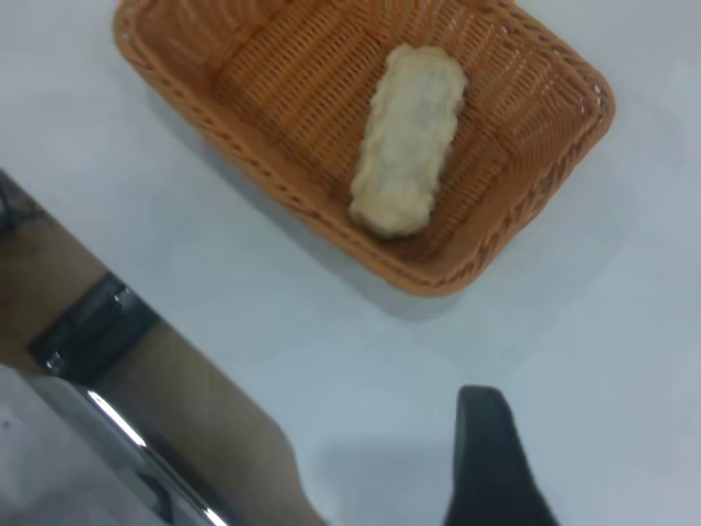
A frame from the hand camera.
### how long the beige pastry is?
approximately 141 millimeters

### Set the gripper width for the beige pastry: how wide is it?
approximately 58 millimeters

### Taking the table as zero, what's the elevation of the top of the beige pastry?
approximately 58 millimeters

